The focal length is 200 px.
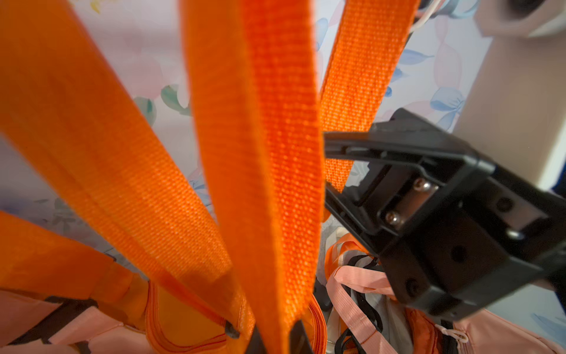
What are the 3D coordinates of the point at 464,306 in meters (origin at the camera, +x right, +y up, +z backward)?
(0.081, -0.052, -0.086)

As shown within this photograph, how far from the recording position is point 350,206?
109 millimetres

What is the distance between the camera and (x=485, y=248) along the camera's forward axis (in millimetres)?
81

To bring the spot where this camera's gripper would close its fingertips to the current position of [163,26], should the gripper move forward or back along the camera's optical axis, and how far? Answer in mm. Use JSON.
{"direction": "forward", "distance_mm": 167}

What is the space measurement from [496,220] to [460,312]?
0.041m

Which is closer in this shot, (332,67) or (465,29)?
(332,67)

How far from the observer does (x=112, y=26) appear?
0.760 feet

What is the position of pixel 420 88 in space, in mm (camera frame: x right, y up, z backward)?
(368, 225, -515)

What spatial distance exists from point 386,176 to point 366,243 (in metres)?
0.036

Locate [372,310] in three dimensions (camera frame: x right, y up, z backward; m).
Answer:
(0.206, -0.268, -0.435)

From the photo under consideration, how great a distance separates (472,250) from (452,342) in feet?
1.463

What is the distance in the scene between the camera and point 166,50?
28.0 cm

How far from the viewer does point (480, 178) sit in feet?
0.276

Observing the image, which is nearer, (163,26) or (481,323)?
(163,26)

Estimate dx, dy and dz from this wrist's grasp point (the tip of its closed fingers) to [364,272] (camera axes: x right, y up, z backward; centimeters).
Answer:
(20.4, -15.7, -37.9)

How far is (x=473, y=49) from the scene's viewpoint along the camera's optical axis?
426 millimetres

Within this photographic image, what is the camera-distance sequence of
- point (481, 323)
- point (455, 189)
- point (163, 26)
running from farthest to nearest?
point (481, 323)
point (163, 26)
point (455, 189)

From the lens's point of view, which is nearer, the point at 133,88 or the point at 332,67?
the point at 332,67

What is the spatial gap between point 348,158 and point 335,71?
0.046 metres

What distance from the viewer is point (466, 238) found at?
0.286ft

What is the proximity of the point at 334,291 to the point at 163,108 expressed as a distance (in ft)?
1.488

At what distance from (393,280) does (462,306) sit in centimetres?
2.7

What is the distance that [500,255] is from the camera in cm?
7.7

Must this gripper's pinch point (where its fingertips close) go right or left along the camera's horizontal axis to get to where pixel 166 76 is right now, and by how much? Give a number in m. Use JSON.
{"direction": "left", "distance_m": 0.171}

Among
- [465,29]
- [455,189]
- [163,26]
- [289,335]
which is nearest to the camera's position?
[289,335]

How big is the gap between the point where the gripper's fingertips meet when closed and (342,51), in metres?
0.116

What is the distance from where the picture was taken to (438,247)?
0.096m
